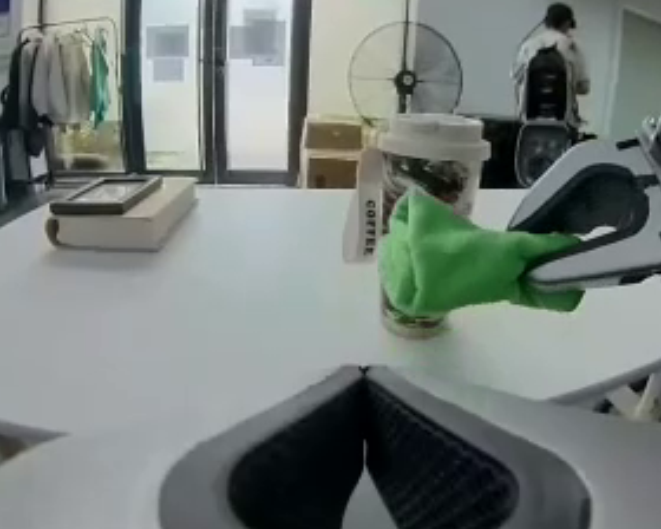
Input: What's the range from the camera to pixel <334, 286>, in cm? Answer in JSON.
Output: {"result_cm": 39.6}
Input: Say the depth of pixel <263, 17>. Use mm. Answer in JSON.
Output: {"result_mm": 2718}
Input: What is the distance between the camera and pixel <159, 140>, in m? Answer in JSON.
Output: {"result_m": 3.146}
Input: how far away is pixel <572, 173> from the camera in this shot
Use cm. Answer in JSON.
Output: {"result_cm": 20.6}
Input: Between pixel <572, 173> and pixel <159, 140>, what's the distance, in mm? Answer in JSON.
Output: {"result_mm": 3637}
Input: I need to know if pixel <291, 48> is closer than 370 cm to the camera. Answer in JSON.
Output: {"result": true}
